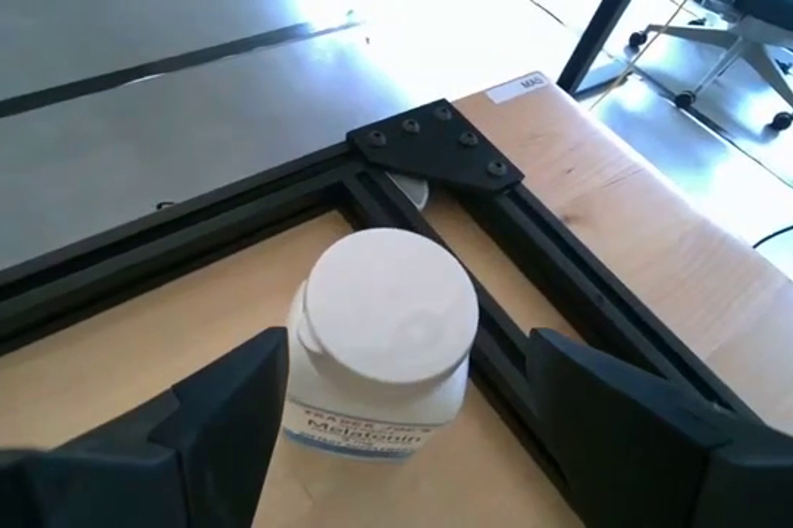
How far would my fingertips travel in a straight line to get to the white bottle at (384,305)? It's 0.5 in.
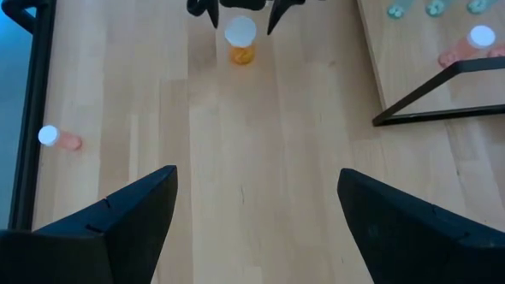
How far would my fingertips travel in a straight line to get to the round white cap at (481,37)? It's 14.5 in.
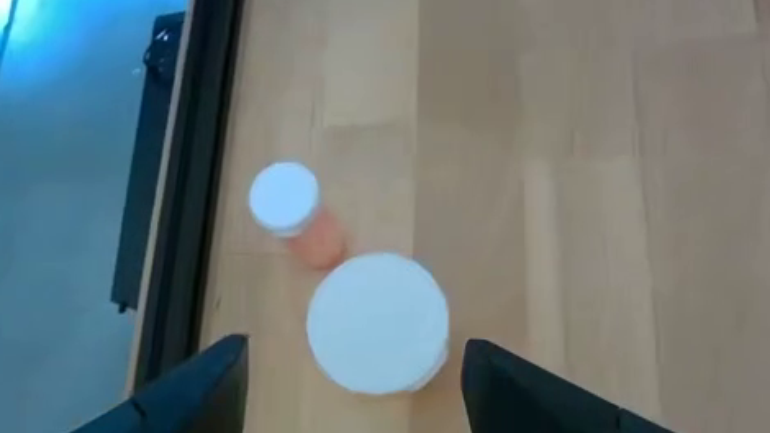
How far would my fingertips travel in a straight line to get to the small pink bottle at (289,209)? It's 3.6 in.
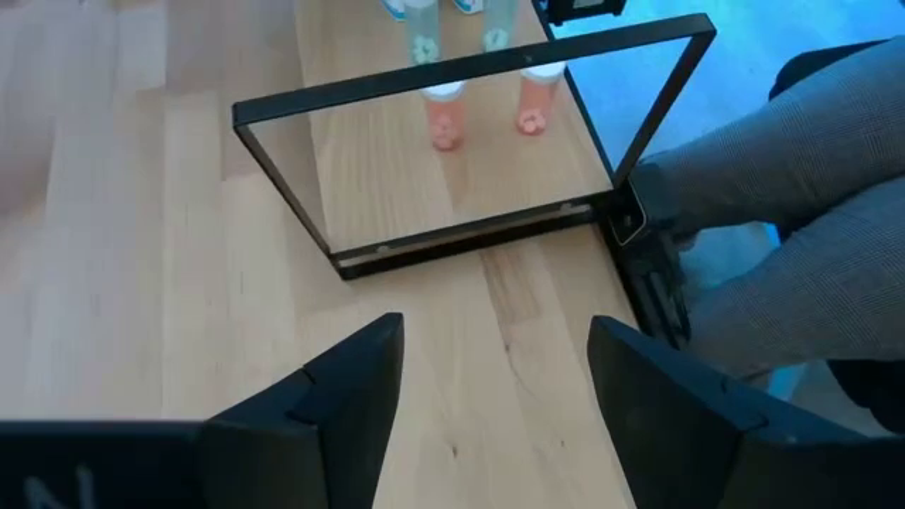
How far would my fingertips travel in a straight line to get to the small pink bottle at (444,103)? It's 8.2 in.
